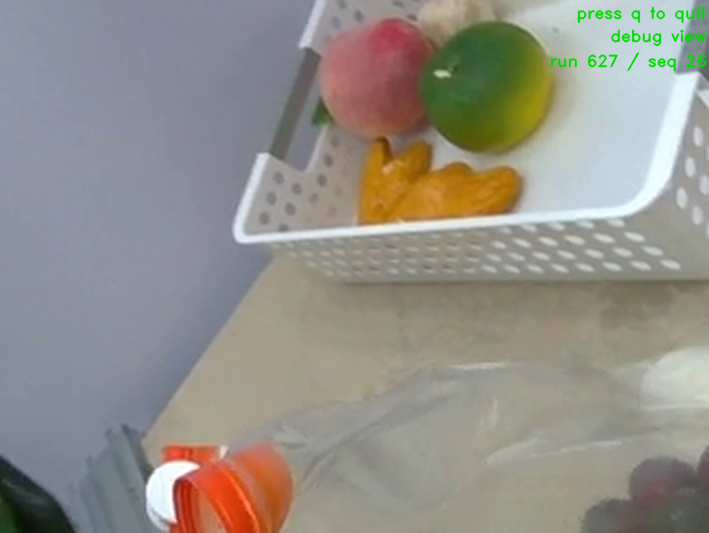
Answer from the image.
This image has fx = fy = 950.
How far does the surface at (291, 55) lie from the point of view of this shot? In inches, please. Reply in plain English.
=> 26.8 inches.
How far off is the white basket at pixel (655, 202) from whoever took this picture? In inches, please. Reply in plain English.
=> It's 15.3 inches away.
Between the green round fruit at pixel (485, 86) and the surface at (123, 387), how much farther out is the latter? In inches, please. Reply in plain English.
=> The surface at (123, 387) is 7.7 inches farther back.
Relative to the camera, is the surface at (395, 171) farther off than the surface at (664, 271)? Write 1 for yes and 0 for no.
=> 1
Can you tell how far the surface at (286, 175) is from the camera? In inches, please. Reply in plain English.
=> Its depth is about 24.4 inches.
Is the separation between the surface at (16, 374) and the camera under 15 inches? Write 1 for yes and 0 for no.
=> 0
